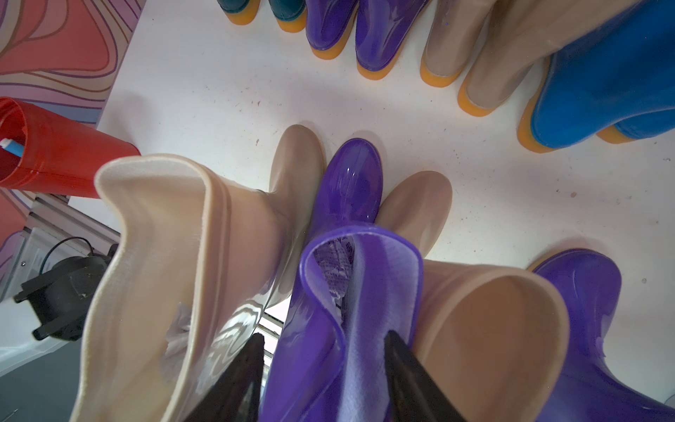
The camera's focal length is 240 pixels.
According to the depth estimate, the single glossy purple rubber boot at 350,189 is three hundred eighteen millimetres from the camera.
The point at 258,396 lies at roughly sixty-nine millimetres from the camera.
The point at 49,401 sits four hundred twenty-two millimetres from the camera.
